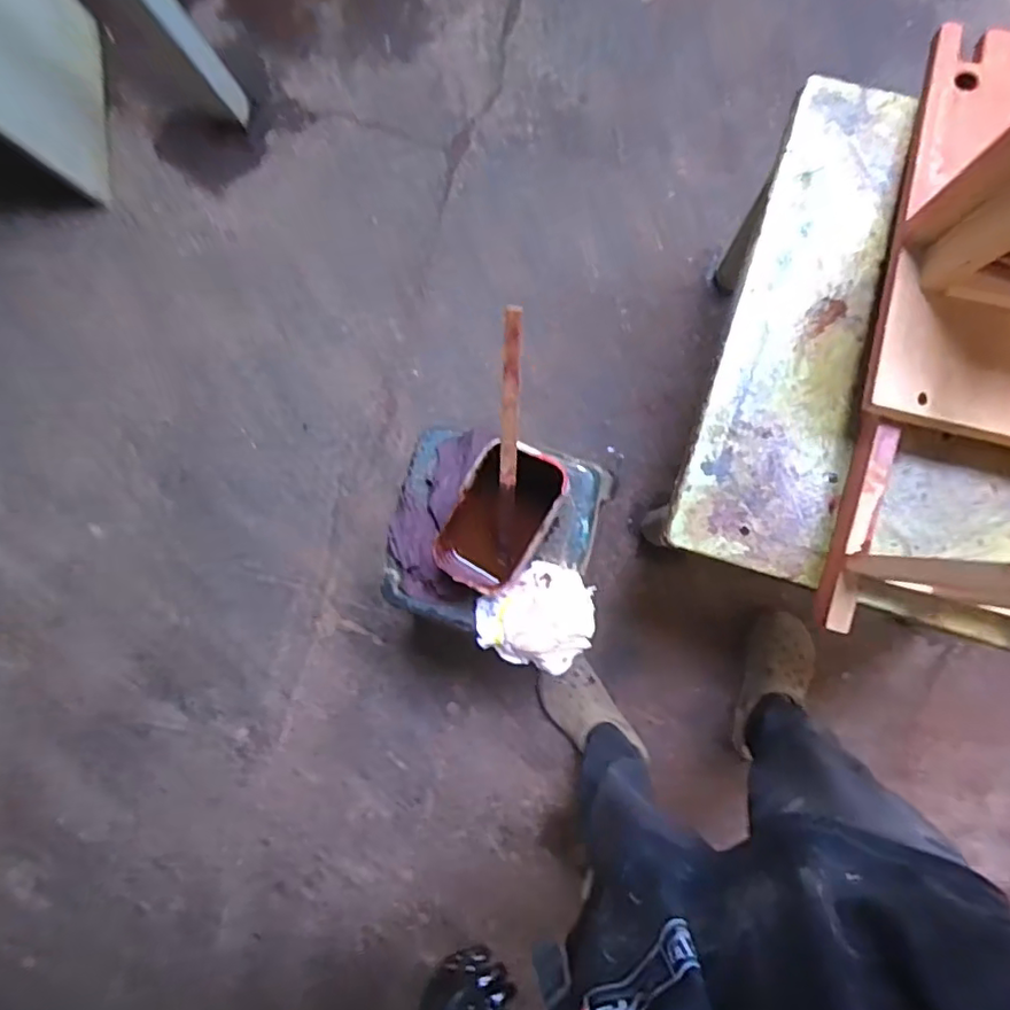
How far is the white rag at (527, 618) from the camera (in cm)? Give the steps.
Endpoints: (475, 618), (595, 618)
Physical span ≈ 16.1 cm
Apparent span = 595 − 475 = 120 px
Focal length ≈ 650 px
Depth = focal length × physical span / apparent span = 650 × 16.1 / 120 = 87.2 cm
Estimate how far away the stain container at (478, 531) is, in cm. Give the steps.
Endpoints: (534, 450), (466, 587)
Physical span ≈ 19.0 cm
Apparent span = √((534 − 466)² + (587 − 450)²) = 153 px
Depth = focal length × physical span / apparent span = 650 × 19.0 / 153 = 80.7 cm
